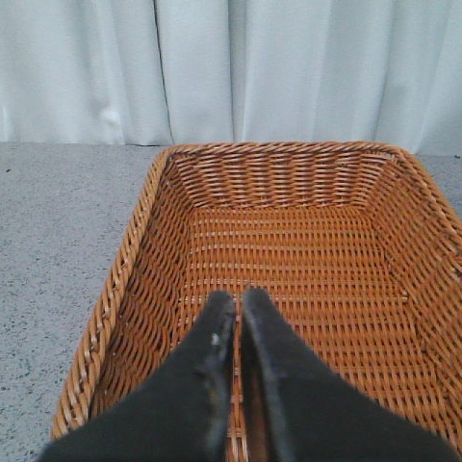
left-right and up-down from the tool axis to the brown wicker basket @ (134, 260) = Left: 64 millimetres, down: 66 millimetres
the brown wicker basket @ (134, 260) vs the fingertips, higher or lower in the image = Higher
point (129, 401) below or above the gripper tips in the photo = Below
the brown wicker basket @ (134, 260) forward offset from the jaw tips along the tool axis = 183 millimetres
